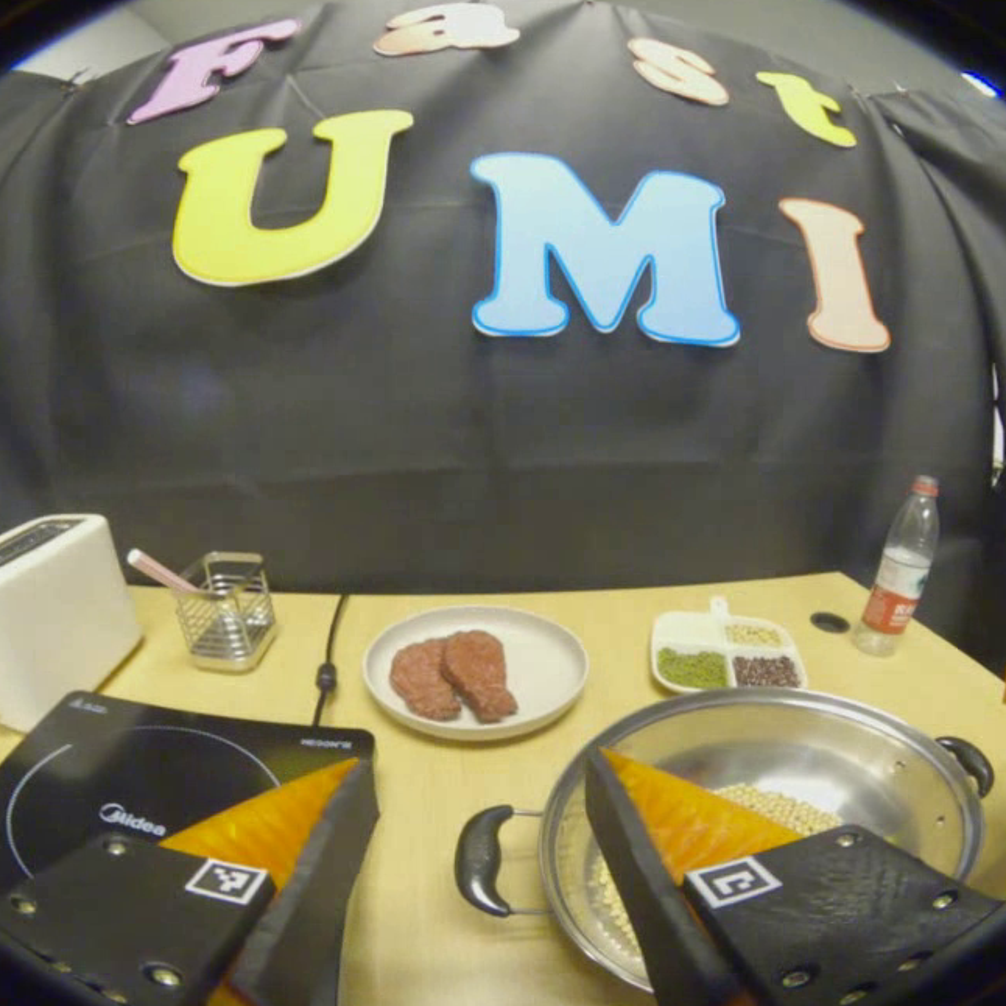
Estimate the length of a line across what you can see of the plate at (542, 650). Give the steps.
Physical size ≈ 21.5 cm
Edge pixels: (363, 673), (586, 673)
Size in pixels = 586 − 363 = 223 px
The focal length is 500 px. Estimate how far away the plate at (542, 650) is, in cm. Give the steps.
Distance from the camera = focal length × physical size / size in pixels = 500 × 21.5 / 223 = 48.2 cm
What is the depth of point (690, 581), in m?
0.710
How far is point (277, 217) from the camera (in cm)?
49.9
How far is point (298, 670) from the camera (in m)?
0.475
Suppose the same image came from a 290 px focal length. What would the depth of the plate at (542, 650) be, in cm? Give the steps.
Distance from the camera = focal length × physical size / size in pixels = 290 × 21.5 / 223 = 28.0 cm
